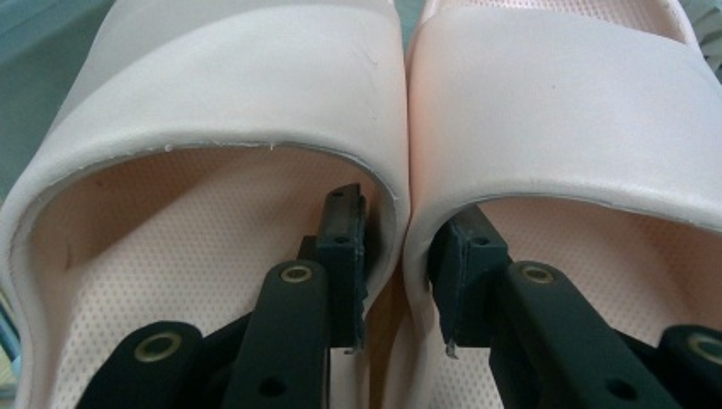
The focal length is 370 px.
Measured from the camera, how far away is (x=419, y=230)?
90 mm

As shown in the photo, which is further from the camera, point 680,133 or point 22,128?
point 22,128

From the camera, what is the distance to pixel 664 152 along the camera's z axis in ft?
0.28

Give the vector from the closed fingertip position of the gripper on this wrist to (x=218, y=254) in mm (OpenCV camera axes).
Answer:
(-64, 12, 28)

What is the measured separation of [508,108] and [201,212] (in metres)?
0.12

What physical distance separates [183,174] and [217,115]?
0.09 metres

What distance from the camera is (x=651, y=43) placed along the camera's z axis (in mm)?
128

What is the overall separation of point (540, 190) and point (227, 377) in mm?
72

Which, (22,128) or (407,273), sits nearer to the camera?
(407,273)

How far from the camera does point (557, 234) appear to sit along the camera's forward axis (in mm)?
156

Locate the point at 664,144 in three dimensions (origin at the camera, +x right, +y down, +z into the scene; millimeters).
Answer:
(72, -14, 87)

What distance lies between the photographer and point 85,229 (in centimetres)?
11.7

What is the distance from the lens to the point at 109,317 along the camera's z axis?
0.11m

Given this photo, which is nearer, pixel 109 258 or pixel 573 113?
pixel 573 113

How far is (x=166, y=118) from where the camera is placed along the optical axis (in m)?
0.08

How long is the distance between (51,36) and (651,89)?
0.34 metres

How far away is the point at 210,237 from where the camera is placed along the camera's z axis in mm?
146

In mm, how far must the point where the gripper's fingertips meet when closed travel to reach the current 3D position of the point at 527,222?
77

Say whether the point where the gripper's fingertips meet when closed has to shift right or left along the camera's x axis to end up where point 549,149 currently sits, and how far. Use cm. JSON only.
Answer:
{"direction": "right", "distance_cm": 3.4}

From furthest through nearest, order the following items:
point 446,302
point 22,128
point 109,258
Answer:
point 22,128 → point 109,258 → point 446,302

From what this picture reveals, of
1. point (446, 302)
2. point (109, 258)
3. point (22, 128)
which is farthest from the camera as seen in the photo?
point (22, 128)

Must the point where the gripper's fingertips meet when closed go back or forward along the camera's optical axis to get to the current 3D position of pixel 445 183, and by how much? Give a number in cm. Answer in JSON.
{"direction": "back", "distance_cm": 2.6}

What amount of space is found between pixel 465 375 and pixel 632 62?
0.11 meters

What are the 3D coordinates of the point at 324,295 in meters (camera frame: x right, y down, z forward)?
(-0.007, 0.016, 0.067)

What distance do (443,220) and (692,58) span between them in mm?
115

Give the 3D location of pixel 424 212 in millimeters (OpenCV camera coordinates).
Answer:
(15, 2, 88)

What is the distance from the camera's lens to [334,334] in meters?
0.08
